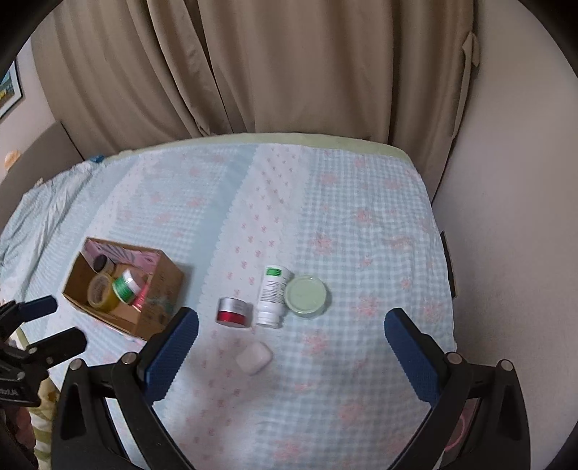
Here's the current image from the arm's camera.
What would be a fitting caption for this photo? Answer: Robot grippers over a cloth-covered table
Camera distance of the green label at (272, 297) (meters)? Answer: 0.355
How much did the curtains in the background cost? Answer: The photo can't show what the curtains cost.
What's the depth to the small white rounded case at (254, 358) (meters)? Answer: 0.331
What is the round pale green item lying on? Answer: It is lying on the patterned cloth covering the table.
